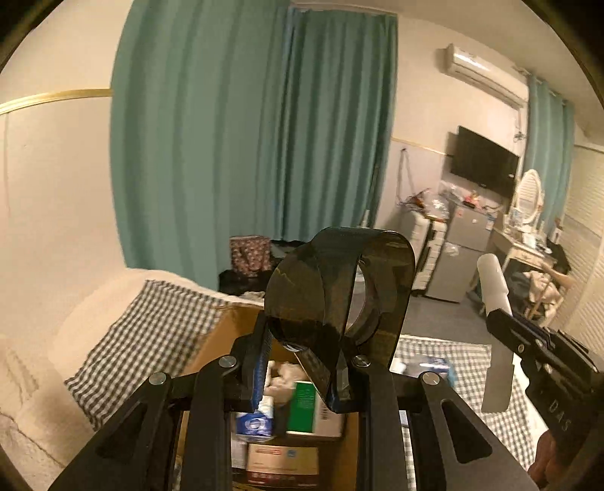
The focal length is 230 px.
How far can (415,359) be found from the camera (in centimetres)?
39.6

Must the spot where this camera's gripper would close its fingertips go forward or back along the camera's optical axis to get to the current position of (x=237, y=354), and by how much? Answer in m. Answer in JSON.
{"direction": "back", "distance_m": 0.047}

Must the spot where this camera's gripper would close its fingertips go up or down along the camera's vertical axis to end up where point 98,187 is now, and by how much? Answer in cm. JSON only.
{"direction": "up", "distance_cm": 21.9}

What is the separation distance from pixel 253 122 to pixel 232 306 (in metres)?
1.364

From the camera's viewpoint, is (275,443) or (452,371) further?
(452,371)

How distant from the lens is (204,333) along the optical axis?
46.4 cm

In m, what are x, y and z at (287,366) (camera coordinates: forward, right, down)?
(0.386, -0.009, 0.192)

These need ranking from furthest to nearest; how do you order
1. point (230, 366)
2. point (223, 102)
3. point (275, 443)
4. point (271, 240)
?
point (271, 240) → point (223, 102) → point (275, 443) → point (230, 366)

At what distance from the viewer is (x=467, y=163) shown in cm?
134.3

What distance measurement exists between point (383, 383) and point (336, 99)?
2026 mm

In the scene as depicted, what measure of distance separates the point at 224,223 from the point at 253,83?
0.918 metres

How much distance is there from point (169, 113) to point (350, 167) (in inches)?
57.47

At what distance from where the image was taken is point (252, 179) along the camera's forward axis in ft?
5.159

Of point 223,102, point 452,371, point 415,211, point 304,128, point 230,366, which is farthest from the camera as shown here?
point 304,128

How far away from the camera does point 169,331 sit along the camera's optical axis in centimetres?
45.1

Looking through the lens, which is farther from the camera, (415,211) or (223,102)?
(415,211)

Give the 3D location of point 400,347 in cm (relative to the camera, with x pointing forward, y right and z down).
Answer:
(46.7, 24.8, 20.4)

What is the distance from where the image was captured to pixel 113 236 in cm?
51.6

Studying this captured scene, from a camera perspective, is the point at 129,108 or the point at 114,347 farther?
the point at 129,108

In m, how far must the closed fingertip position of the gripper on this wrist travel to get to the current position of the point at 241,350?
0.049

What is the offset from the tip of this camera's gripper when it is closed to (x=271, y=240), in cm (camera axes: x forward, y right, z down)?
(205.7, -19.4, -20.5)

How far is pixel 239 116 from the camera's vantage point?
45.18 inches

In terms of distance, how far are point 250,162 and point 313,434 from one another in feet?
5.059

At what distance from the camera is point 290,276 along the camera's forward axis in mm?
104

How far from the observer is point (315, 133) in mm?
1711

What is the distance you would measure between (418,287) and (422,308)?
0.561ft

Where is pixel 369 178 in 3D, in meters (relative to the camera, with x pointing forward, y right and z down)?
(1.757, 0.633, -0.663)
